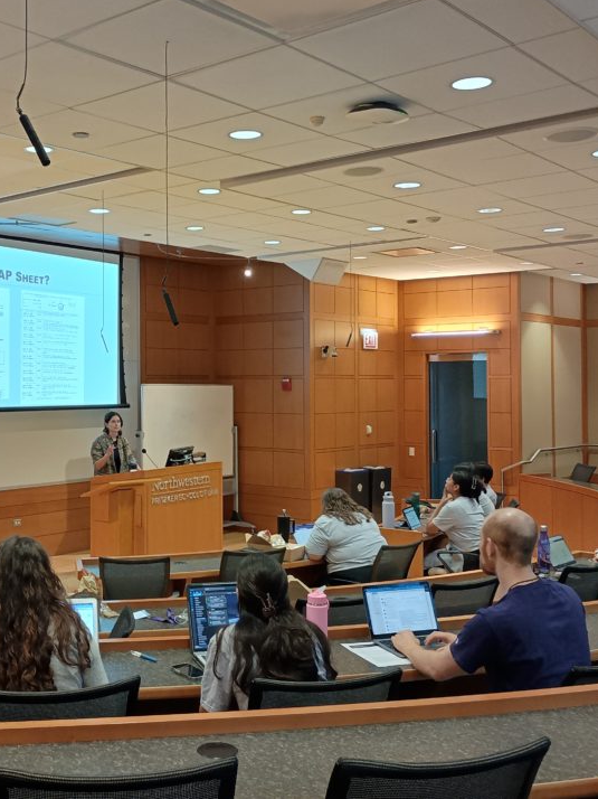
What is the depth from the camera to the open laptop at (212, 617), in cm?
330.9
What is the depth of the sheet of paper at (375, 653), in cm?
319.3
